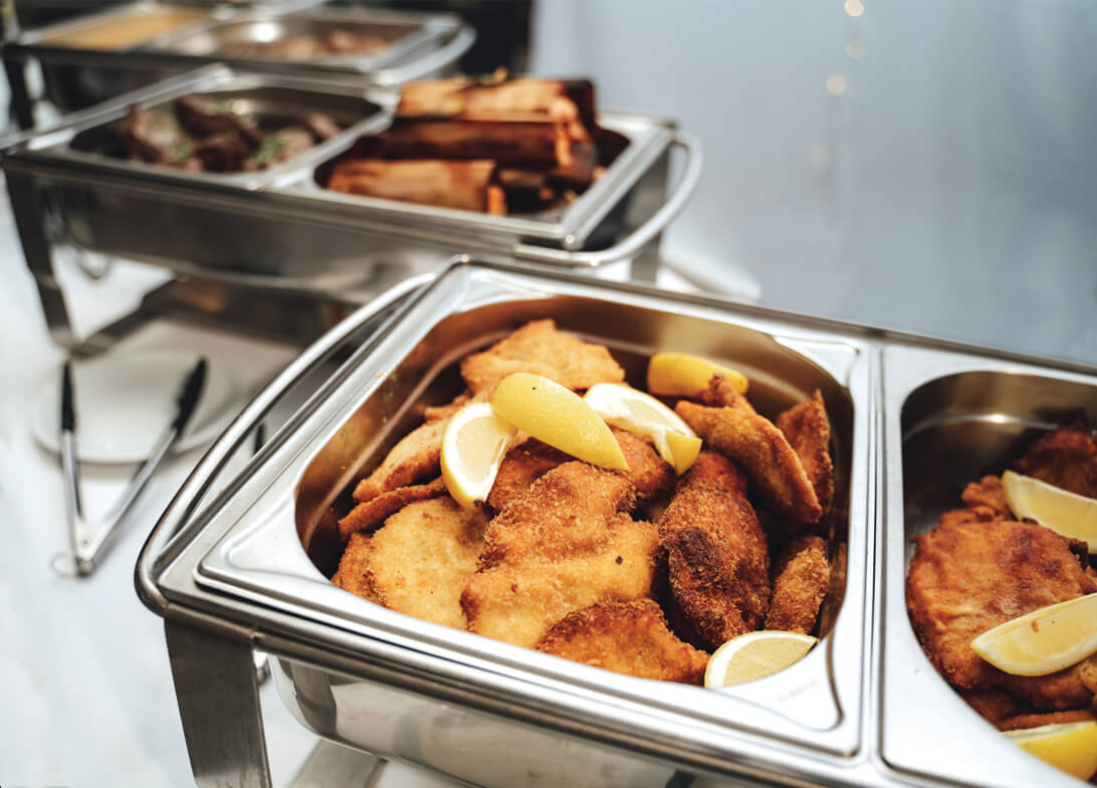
Operator: checking depth order, the black handled tongs near column 70, row 469 or the spot at column 157, row 229 nearer the camera?
Robot: black handled tongs near column 70, row 469
Operator: checking depth order, the white plate near column 134, row 405 or the golden fried chicken piece near column 716, row 552 nearer the camera?
Robot: golden fried chicken piece
Operator: checking depth order, the spot at column 426, row 179 or the spot at column 564, row 530 nearer the camera?
Robot: spot at column 564, row 530
Operator: What's the length of the vector from the white plate near column 134, row 405 to the black handled tongs near column 70, row 469 in millimetres?
Robot: 101
Operator: How far off is the spot at column 507, row 138 from whoever took this picture in millimetres?
Robot: 911
Operator: How far does the spot at column 157, row 229 sit from the golden fried chicken piece near column 716, row 552 in millimetres?
Robot: 647
